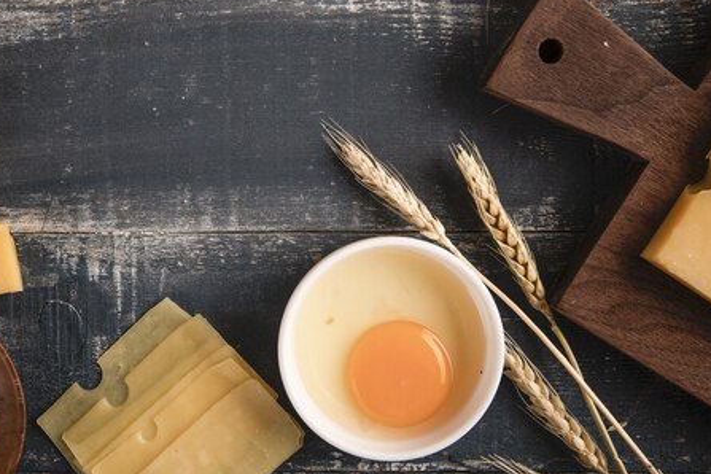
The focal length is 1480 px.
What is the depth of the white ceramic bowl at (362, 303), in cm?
61.6
